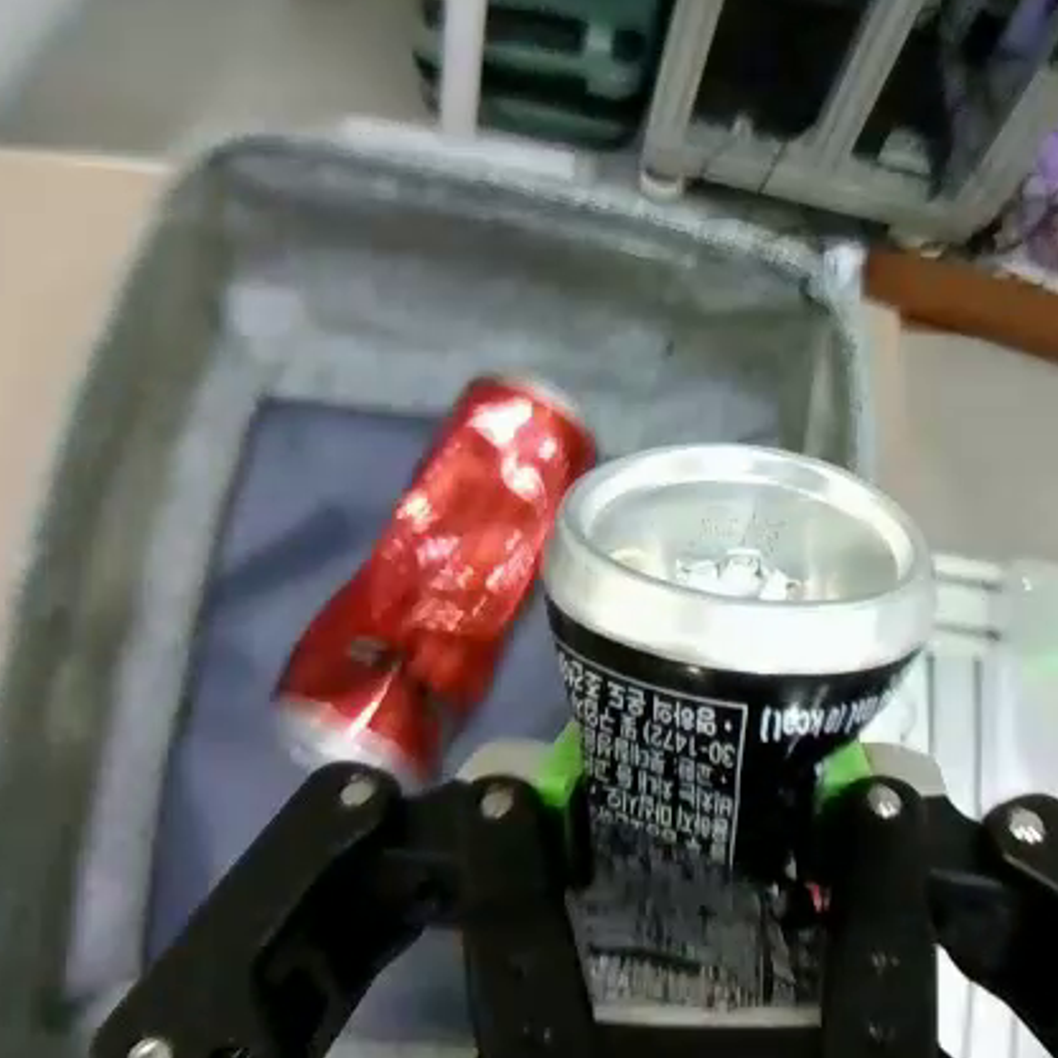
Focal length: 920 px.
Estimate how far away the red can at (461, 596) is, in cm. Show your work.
Physical size ≈ 4.7 cm
Endpoints: (376, 545), (512, 628)
Size in pixels = √((512 − 376)² + (628 − 545)²) = 159 px
Depth = focal length × physical size / size in pixels = 920 × 4.7 / 159 = 27.2 cm
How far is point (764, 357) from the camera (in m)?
0.32
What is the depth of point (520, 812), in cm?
10.2
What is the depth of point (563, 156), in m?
1.54
